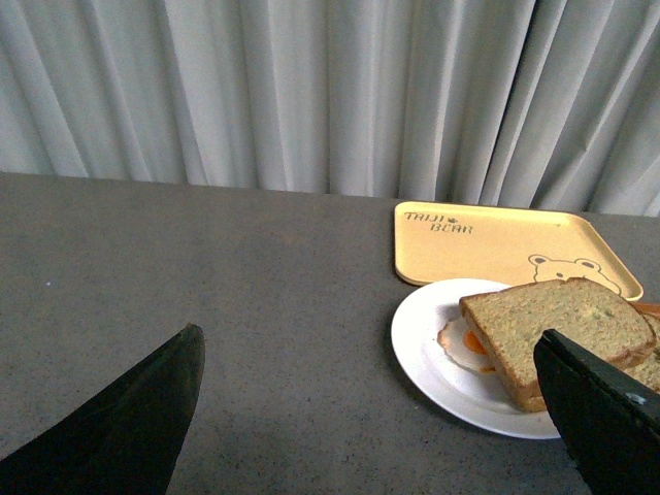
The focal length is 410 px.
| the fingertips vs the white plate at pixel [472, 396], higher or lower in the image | Higher. |
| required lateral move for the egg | Right. |
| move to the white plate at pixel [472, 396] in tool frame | Right: 122 mm, down: 231 mm and forward: 181 mm. |
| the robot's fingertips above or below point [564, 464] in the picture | Above. |
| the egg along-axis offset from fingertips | 244 mm. |
